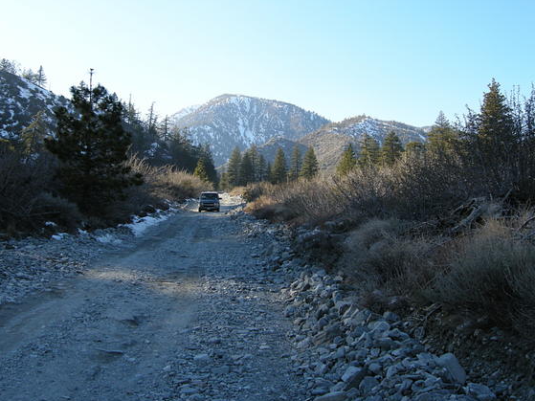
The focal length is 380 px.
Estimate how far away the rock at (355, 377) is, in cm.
354.7
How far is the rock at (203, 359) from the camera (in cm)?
435.5
